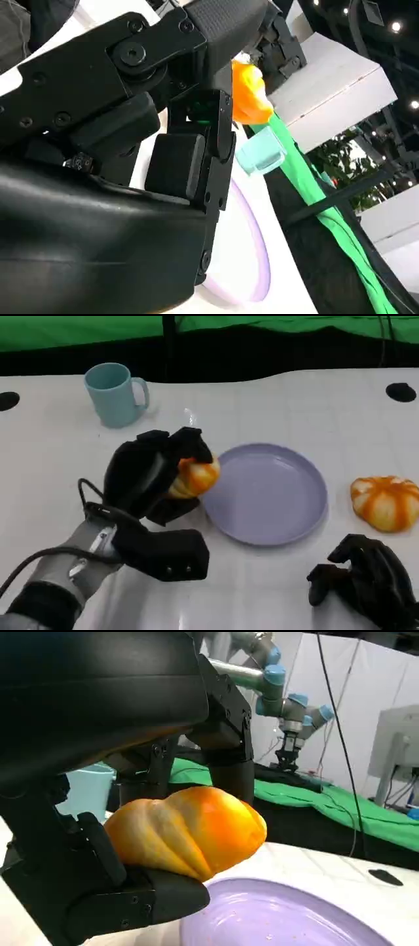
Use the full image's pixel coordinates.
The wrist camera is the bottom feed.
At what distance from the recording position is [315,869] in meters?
0.454

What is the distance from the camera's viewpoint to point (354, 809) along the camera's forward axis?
62.0 cm

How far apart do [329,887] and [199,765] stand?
40.8 centimetres

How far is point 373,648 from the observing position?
5.380 ft

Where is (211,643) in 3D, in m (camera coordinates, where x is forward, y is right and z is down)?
(1.266, -0.006, -0.725)

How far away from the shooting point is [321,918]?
275mm

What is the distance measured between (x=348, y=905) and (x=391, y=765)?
3.207 ft

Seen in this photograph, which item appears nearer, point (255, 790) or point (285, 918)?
point (285, 918)

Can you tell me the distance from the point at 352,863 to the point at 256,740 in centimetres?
146.8

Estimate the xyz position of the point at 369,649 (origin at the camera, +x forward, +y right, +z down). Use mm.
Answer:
(1644, 1015, -909)

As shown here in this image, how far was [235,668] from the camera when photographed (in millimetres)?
928

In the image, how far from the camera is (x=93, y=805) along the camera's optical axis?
357 mm

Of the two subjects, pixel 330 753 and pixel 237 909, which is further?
pixel 330 753

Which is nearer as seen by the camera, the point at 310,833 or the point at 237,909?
the point at 237,909

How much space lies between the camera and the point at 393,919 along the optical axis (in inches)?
13.21

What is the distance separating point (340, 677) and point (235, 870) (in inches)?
70.01

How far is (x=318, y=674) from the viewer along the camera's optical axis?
1.712 metres

